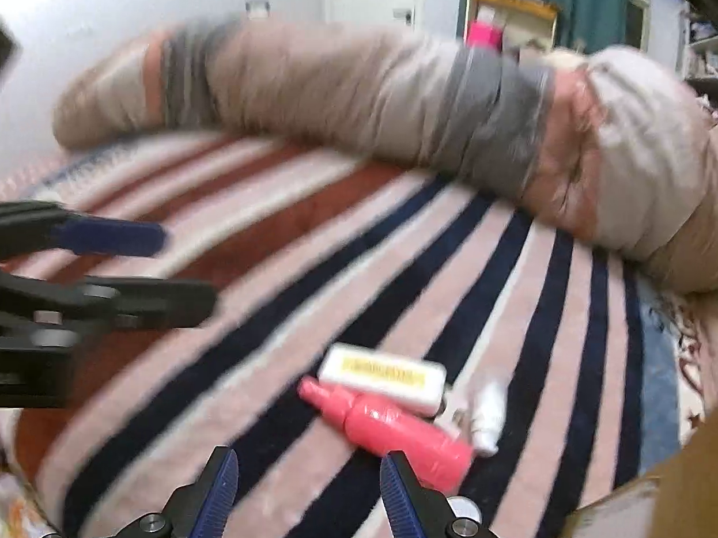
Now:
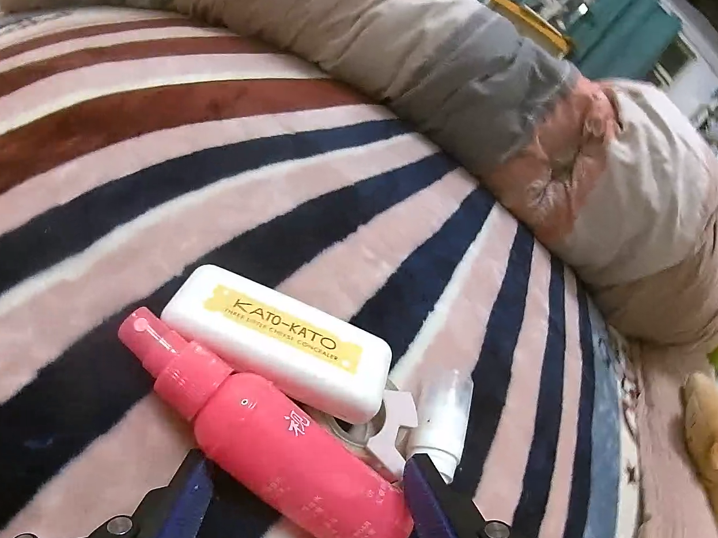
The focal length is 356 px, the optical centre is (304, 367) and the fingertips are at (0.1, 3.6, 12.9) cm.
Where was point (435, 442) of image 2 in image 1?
[482, 422]
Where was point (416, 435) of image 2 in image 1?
[468, 418]
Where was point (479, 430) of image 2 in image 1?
[523, 408]
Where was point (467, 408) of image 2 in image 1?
[506, 396]
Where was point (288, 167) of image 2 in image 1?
[366, 261]
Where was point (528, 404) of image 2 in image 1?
[568, 383]
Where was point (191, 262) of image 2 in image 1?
[326, 343]
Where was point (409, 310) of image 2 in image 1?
[462, 340]
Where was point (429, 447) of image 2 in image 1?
[477, 426]
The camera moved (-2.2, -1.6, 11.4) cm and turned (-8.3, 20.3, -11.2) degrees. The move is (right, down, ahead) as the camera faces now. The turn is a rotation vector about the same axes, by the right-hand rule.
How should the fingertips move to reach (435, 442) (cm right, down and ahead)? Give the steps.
Match in image 1: (482, 422)
Lens distortion: too large to triangulate
Depth by eye ≈ 13.5 cm
Right of the camera ≈ 5.3 cm
Down from the camera ≈ 3.0 cm
Offset = (right, down, depth) - fingertips = (5.3, 3.0, 13.5) - (0.1, 3.6, 12.9) = (5.2, -0.6, 0.6) cm
Between the fingers? no
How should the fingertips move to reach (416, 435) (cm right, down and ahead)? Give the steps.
Match in image 1: (468, 418)
Lens distortion: too large to triangulate
Depth by eye ≈ 13.9 cm
Right of the camera ≈ 4.6 cm
Down from the camera ≈ 2.8 cm
Offset = (right, down, depth) - fingertips = (4.6, 2.8, 13.9) - (0.1, 3.6, 12.9) = (4.5, -0.8, 1.0) cm
Between the fingers? maybe
